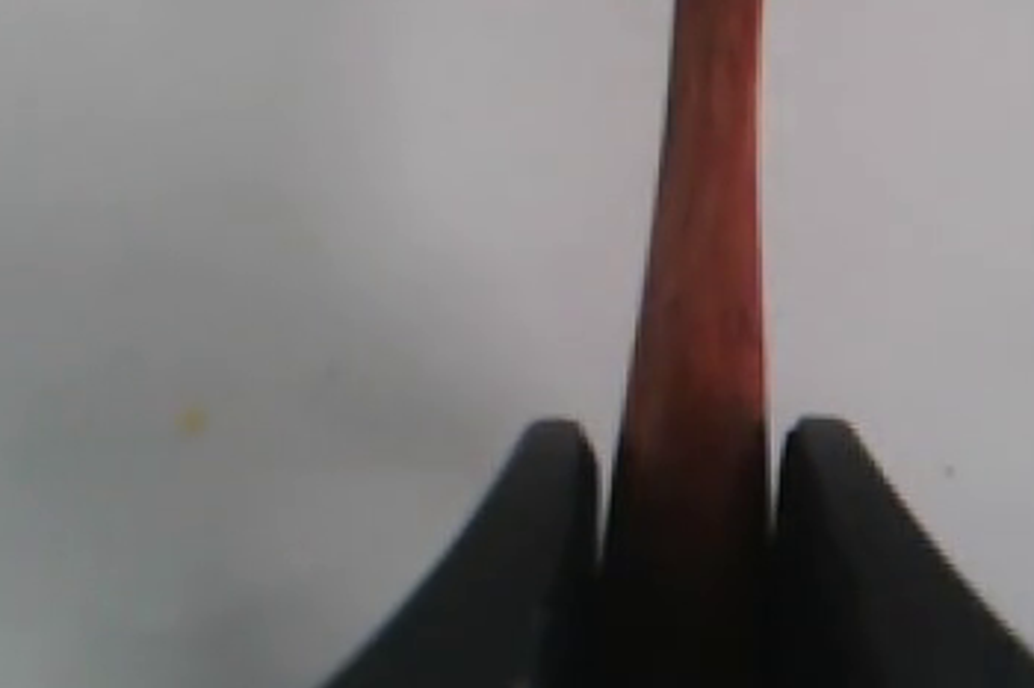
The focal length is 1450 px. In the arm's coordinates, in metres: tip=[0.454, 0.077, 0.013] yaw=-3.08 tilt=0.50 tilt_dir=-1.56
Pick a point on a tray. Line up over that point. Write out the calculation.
Tray: pixel (199, 84)
Spot straight below the gripper: (687, 524)
Gap right in the image ≈ -0.049 m
Gap up in the image ≈ 0.040 m
Image right, in the arm's axes = (cos(yaw), sin(yaw)) = (cos(-3.08), sin(-3.08)) = (-0.998, -0.062)
Image up, in the arm's axes = (-sin(yaw), cos(yaw)) = (0.062, -0.998)
Move = gap right × image right + gap up × image up = -0.049 × (-0.998, -0.062) + 0.040 × (0.062, -0.998) = (0.051, -0.037) m
New position = tip + move = (0.454, 0.077) + (0.051, -0.037) = (0.505, 0.040) m
Distance to move = √(0.051² + (-0.037)²) = 0.063 m
Already lined up (within 0.02 m)? 0.063 ≥ 0.02, so no
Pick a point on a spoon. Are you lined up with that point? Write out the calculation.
Spoon: pixel (716, 25)
Spot straight below the gripper: (687, 524)
Gap right in the image ≈ 0.002 m
Gap up in the image ≈ 0.041 m
Image right, in the arm's axes = (cos(yaw), sin(yaw)) = (cos(-3.08), sin(-3.08)) = (-0.998, -0.062)
Image up, in the arm's axes = (-sin(yaw), cos(yaw)) = (0.062, -0.998)
Move = gap right × image right + gap up × image up = 0.002 × (-0.998, -0.062) + 0.041 × (0.062, -0.998) = (0.001, -0.041) m
New position = tip + move = (0.454, 0.077) + (0.001, -0.041) = (0.455, 0.036) m
Distance to move = √(0.001² + (-0.041)²) = 0.041 m
Lined up (within 0.02 m)? 0.041 ≥ 0.02, so no
